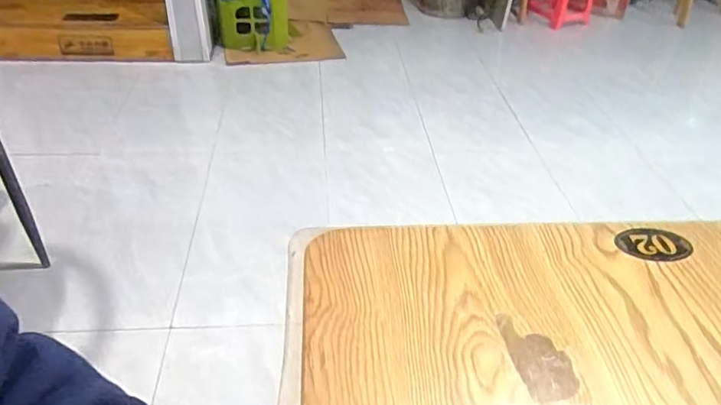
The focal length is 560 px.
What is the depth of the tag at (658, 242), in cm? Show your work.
Endpoints: (613, 239), (693, 250)
Real size ≈ 8.1 cm
Size in pixels = sqrt((693 - 613)^2 + (250 - 239)^2) = 81 px
Distance from the camera = focal length * real size / size in pixels = 560 * 8.1 / 81 = 56.0 cm
